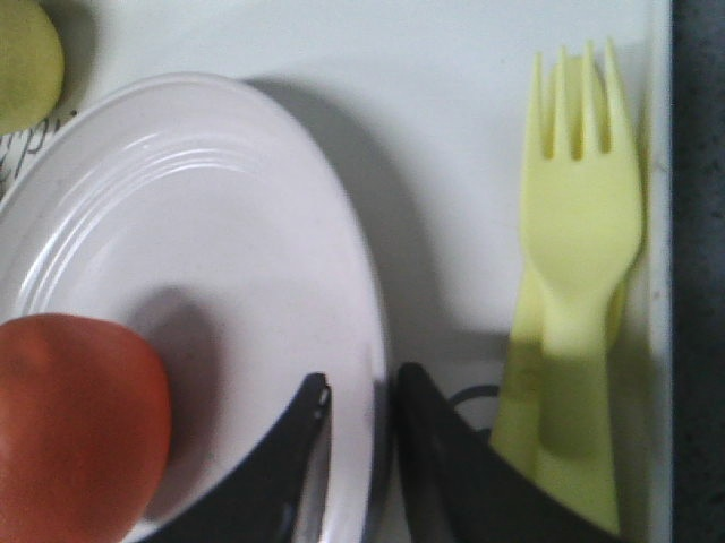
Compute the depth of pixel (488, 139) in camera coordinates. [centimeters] 15 cm
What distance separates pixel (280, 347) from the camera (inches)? 6 in
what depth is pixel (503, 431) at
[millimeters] 125 mm
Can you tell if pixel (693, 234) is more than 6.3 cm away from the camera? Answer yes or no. yes
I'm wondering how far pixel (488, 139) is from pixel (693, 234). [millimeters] 53 mm
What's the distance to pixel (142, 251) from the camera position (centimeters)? 20 cm
